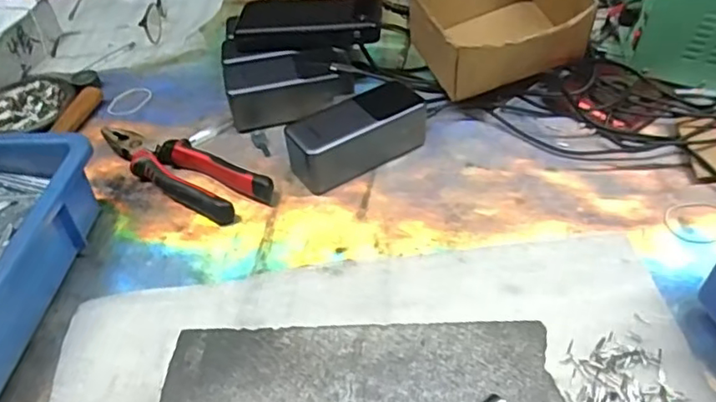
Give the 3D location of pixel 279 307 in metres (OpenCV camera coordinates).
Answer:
(-0.059, 0.081, 0.458)

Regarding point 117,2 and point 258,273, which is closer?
point 258,273

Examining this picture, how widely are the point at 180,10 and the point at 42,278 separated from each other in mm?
489

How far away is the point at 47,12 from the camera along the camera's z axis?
76.0cm

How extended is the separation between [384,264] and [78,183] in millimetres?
262

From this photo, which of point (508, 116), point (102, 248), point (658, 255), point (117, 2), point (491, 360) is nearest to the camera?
point (491, 360)

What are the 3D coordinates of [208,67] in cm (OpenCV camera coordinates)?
(-18.2, -16.2, 73.2)

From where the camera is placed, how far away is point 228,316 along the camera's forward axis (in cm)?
45.6

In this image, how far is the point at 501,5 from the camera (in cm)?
67.0

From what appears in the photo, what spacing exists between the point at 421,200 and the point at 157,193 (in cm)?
24.9

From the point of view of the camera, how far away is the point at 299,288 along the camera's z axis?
471 millimetres

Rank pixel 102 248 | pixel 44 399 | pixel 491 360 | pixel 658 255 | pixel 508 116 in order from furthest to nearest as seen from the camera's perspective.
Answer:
pixel 508 116 > pixel 102 248 > pixel 658 255 > pixel 44 399 > pixel 491 360

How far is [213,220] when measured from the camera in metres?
0.537

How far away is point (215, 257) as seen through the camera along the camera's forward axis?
1.663ft

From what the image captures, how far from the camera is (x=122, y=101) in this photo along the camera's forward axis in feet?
2.228

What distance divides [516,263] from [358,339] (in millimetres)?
165

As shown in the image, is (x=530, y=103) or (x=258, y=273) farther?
(x=530, y=103)

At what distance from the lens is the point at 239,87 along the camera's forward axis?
604 mm

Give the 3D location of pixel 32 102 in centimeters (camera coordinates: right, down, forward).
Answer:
(-36.6, -11.1, 67.9)

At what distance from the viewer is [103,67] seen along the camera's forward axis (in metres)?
0.732

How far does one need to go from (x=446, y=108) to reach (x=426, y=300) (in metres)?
0.242

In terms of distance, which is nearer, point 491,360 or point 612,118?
point 491,360

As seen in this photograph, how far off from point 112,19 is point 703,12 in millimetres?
705
